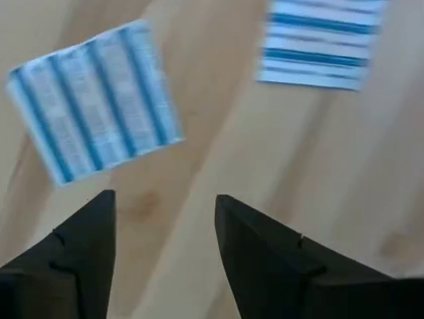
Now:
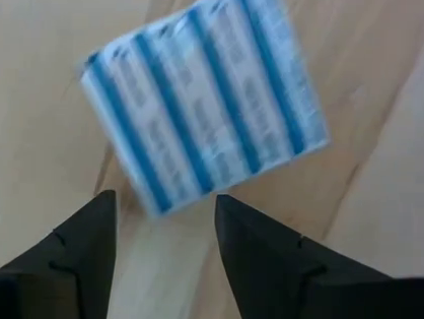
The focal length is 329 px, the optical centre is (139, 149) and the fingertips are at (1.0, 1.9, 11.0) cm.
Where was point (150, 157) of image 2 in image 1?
[58, 143]
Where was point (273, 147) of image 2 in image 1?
[144, 140]
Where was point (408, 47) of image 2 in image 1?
[232, 79]
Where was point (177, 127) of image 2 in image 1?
[78, 123]
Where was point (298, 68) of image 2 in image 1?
[162, 88]
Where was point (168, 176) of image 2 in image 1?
[71, 157]
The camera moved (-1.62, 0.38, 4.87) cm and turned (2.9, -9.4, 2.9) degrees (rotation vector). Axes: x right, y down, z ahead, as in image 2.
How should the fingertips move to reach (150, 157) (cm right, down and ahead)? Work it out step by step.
Match in image 1: (58, 143)
Lens distortion: small
Without the rotation = (58, 143) rotated by (-2.9, 9.4, -2.9) degrees = (114, 162)
Shift in x = 114 − 150 = -36 px
Pixels from centre = 114 − 139 = -25 px
Depth = (focal length × move right − pixels from centre × move ahead) ÷ shift = (329 × (-1.62) − (-25) × 4.87) ÷ (-36) = (-532.98 − (-121.75)) ÷ (-36) = -411.23 ÷ (-36) = 11.4 cm
Right of the camera = (x − centre x) × depth ÷ focal length = (150 − 139) × 11.4 ÷ 329 = 0.4 cm
Down from the camera = (y − centre y) × depth ÷ focal length = (157 − 149) × 11.4 ÷ 329 = 0.3 cm
From the fingertips = (right, down, depth) − fingertips = (0.4, 0.3, 11.4) − (1.0, 1.9, 11.0) = (-0.6, -1.6, 0.4) cm
Between the fingers? maybe
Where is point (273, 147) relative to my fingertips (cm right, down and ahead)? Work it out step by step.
Match in image 1: (144, 140)
Lens distortion: small
Without the rotation = (144, 140) rotated by (-2.9, 9.4, -2.9) degrees = (199, 155)
Shift in x = 199 − 273 = -74 px
Pixels from centre = 199 − 139 = 60 px
Depth = (focal length × move right − pixels from centre × move ahead) ÷ shift = (329 × (-1.62) − 60 × 4.87) ÷ (-74) = (-532.98 − 292.2) ÷ (-74) = -825.18 ÷ (-74) = 11.2 cm
Right of the camera = (x − centre x) × depth ÷ focal length = (273 − 139) × 11.2 ÷ 329 = 4.6 cm
Down from the camera = (y − centre y) × depth ÷ focal length = (147 − 149) × 11.2 ÷ 329 = -0.1 cm
From the fingertips = (right, down, depth) − fingertips = (4.6, -0.1, 11.2) − (1.0, 1.9, 11.0) = (3.6, -2.0, 0.2) cm
Between the fingers? maybe
